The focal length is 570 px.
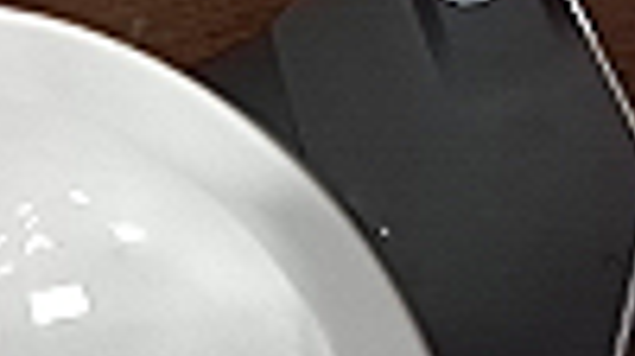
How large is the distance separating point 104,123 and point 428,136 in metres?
0.333

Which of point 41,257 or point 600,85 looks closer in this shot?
point 41,257

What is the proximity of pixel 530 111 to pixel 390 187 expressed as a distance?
0.366ft

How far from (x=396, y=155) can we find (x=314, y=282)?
320 millimetres

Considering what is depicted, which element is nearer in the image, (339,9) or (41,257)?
(41,257)

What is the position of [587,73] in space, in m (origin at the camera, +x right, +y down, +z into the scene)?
(0.183, -0.072, 0.405)

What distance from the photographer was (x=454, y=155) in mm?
429

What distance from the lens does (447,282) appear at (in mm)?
412

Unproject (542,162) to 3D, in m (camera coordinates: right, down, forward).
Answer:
(0.152, -0.011, 0.404)

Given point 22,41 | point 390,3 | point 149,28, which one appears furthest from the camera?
point 149,28

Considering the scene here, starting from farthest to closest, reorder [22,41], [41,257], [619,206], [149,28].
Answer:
[149,28], [619,206], [41,257], [22,41]

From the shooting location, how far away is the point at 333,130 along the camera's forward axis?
471 mm

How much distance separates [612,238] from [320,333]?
0.298 meters

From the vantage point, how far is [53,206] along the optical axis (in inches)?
5.86

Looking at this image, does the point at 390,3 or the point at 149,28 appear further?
the point at 149,28

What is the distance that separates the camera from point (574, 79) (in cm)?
40.7

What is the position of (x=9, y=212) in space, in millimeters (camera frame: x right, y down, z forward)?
(-83, 10, 149)

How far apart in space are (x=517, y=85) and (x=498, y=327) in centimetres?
16.8

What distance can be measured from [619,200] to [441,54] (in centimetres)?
15.9

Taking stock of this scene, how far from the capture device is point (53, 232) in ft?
0.492

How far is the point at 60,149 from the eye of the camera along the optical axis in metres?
0.142

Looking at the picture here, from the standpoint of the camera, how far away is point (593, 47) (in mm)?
406

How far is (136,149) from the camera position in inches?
5.44
